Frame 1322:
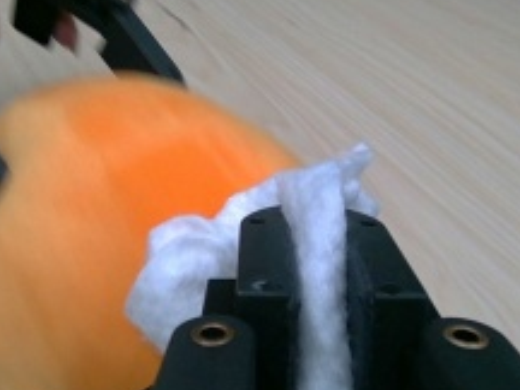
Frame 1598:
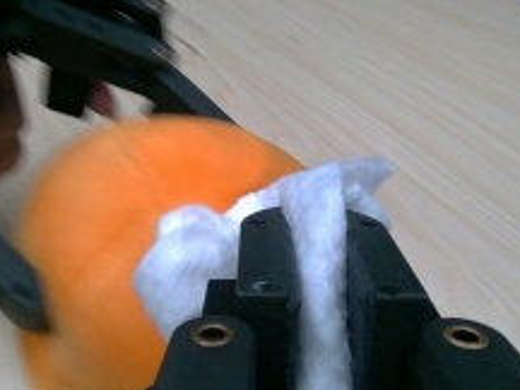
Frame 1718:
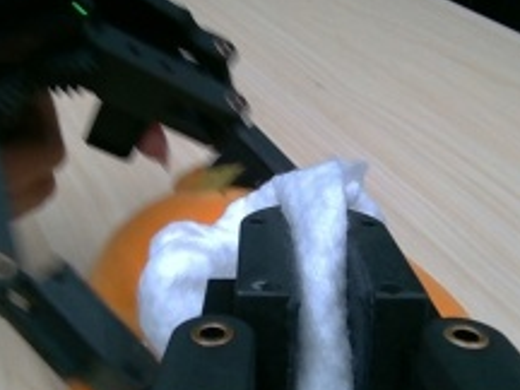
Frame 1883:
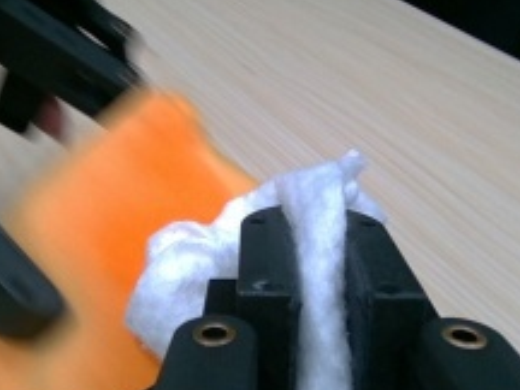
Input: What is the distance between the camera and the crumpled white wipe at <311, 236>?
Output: 9.3cm
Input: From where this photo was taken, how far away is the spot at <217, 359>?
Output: 6.2cm
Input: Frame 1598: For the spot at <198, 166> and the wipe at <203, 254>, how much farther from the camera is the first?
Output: 3.1cm
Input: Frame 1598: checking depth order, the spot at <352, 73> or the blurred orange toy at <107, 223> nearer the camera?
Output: the blurred orange toy at <107, 223>
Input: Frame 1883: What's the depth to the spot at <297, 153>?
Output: 35.7cm
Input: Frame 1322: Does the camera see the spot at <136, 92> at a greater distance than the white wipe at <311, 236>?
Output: yes
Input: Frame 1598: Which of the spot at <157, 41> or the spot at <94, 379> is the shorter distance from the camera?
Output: the spot at <94, 379>
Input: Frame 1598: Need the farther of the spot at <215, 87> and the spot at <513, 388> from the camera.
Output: the spot at <215, 87>
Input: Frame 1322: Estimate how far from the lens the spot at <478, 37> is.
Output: 43.5cm
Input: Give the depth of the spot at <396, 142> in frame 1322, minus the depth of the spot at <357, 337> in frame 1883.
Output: 24.1cm
